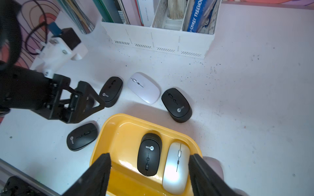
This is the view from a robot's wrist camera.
The gripper's remaining advance to be level with the blue book @ (197, 15) is 268 millimeters.
The alignment correction needed for the blue book @ (197, 15) in the gripper frame is 110 millimeters right and 138 millimeters up.
